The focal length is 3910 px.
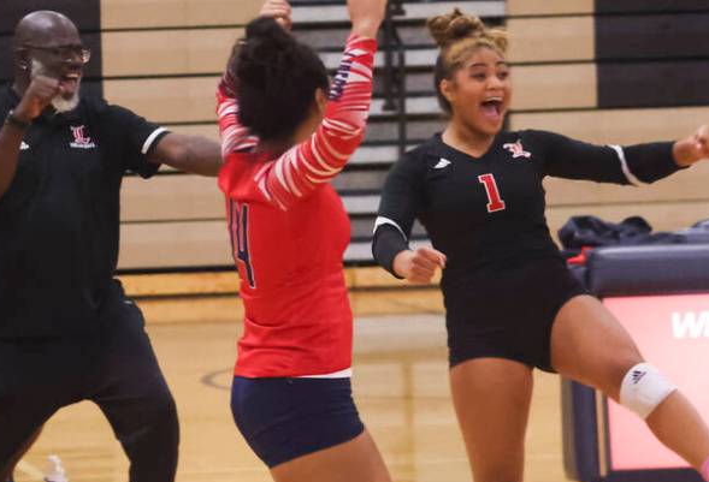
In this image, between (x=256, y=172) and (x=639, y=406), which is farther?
(x=639, y=406)

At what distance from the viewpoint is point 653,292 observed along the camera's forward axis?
14824 mm

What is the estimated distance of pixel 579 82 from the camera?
108 ft

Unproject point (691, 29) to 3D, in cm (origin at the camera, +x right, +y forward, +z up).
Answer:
(283, 3289, 178)

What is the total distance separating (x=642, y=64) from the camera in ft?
108

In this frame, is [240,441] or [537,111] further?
[537,111]

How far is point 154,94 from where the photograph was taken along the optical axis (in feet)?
106

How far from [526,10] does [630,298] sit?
1803 centimetres

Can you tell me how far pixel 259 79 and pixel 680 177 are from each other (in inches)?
981

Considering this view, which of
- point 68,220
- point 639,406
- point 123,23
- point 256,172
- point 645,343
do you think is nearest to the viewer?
point 256,172

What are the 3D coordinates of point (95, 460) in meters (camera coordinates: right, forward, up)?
(-1.20, 18.08, -1.02)

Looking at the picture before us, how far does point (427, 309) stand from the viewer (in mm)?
30573

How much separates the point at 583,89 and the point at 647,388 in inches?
925

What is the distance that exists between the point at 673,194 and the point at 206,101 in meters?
4.08

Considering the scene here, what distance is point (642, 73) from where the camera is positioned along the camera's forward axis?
32906 mm

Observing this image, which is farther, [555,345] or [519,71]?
[519,71]

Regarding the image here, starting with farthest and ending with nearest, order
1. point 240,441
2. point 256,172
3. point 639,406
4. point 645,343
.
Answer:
1. point 240,441
2. point 645,343
3. point 639,406
4. point 256,172

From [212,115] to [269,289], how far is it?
955 inches

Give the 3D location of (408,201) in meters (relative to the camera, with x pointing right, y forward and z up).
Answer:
(0.13, 9.69, 0.10)

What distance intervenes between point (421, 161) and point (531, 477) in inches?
261

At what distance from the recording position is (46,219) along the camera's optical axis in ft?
37.6

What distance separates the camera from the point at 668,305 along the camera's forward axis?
14.8 m

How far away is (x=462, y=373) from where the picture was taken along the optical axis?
31.7 ft
